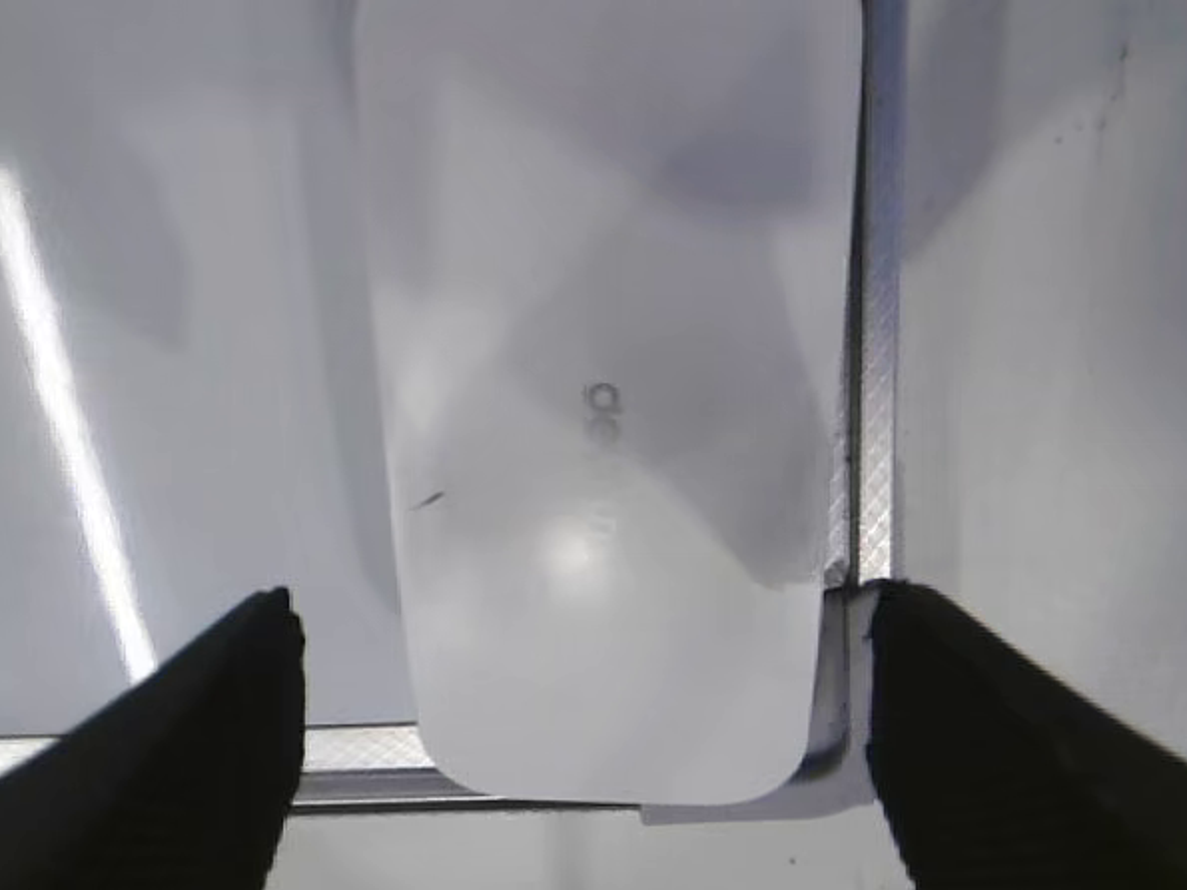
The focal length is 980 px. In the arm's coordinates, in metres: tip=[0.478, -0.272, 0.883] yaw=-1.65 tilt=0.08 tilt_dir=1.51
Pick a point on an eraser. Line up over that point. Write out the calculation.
Eraser: at (607, 400)
Spot straight below the gripper: (592, 538)
Gap right in the image ~ 0.002 m
Gap up in the image ~ 0.021 m
Image right, in the arm's axes = (cos(yaw), sin(yaw)) = (cos(-1.65), sin(-1.65)) = (-0.079, -0.997)
Image up, in the arm's axes = (-sin(yaw), cos(yaw)) = (0.997, -0.079)
Move = gap right * image right + gap up * image up = 0.002 * (-0.079, -0.997) + 0.021 * (0.997, -0.079) = (0.021, -0.004) m
Goal = tip + move = (0.478, -0.272) + (0.021, -0.004) = (0.499, -0.276) m
Length of the move = sqrt(0.021**2 + (-0.004)**2) = 0.021 m
Already lined up (within 0.02 m)? 0.021 >= 0.02, so no
